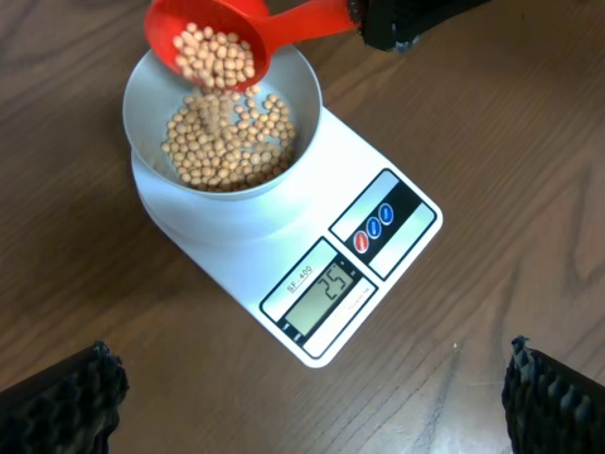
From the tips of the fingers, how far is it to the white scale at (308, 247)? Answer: Looks like 19.7 cm.
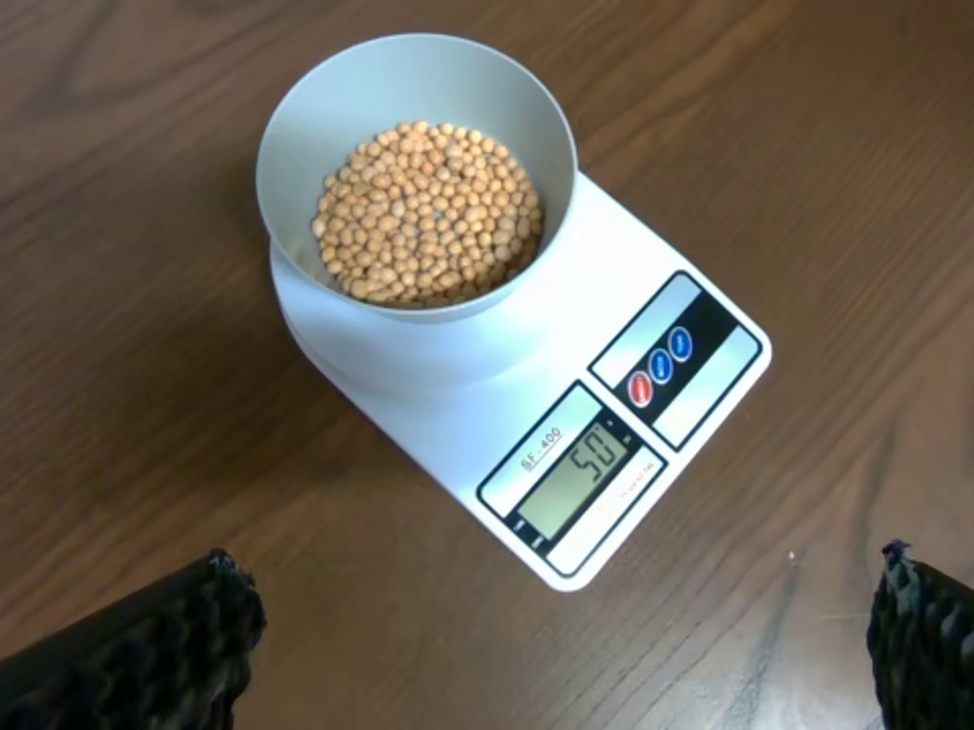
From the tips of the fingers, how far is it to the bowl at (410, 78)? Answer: Looks like 24.9 cm.
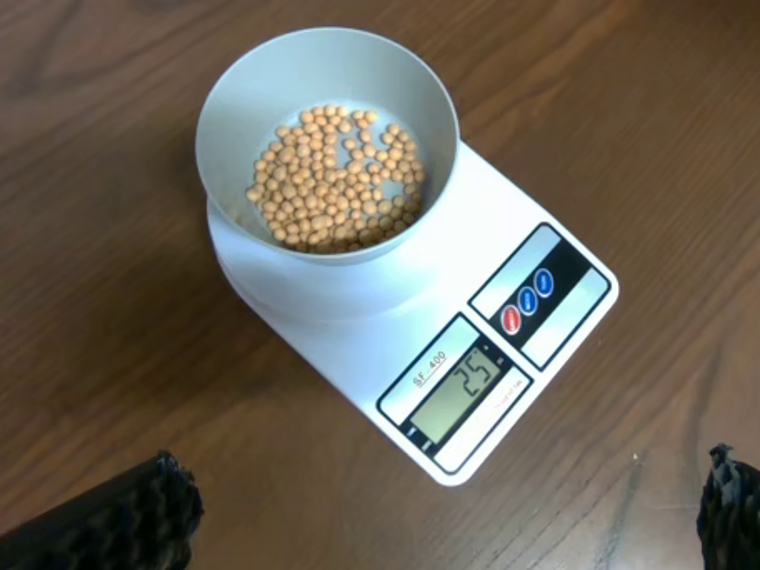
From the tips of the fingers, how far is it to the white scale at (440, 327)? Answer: Looks like 19.7 cm.
